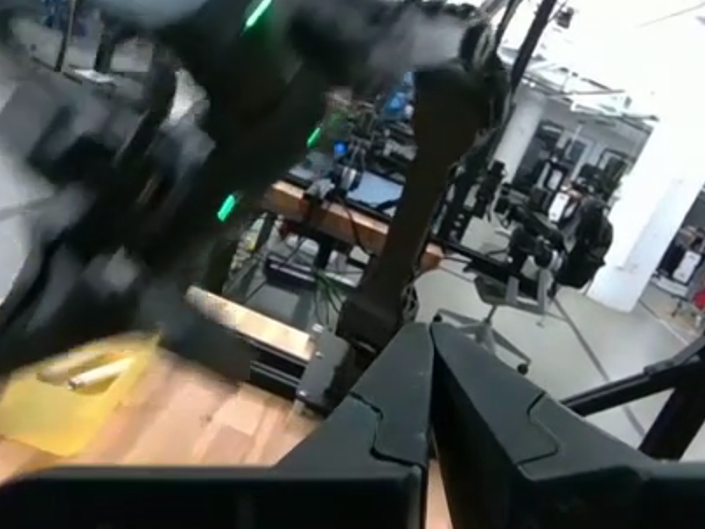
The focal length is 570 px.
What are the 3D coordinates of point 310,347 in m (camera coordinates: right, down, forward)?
(-0.057, 0.115, 0.794)

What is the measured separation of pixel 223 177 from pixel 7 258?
262.2 cm

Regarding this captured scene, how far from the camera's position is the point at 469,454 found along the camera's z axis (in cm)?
7.6

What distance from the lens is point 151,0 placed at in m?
0.22

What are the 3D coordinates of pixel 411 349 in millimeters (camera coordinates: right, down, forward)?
(10, 14, 91)

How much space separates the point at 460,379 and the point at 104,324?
0.764 ft

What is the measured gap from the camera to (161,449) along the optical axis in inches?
21.08

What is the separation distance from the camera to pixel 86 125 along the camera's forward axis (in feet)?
0.74

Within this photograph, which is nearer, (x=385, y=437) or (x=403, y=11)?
(x=385, y=437)

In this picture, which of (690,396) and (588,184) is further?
(588,184)

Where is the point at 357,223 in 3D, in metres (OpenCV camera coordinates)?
(0.019, -0.126, 1.720)

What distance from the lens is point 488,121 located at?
528 millimetres

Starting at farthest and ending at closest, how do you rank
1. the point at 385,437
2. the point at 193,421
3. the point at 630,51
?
the point at 630,51, the point at 193,421, the point at 385,437

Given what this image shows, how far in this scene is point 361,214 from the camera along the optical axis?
179.2 centimetres

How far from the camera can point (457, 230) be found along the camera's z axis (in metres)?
2.11

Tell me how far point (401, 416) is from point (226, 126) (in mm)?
227

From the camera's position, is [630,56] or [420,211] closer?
[420,211]

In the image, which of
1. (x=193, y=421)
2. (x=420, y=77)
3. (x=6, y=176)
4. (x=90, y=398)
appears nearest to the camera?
(x=90, y=398)

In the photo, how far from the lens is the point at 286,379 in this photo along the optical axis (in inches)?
27.38

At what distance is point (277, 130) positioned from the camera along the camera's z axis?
0.28 metres

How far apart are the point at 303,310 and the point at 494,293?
1.07 m

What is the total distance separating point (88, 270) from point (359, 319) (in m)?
0.41

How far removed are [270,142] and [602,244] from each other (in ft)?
9.82
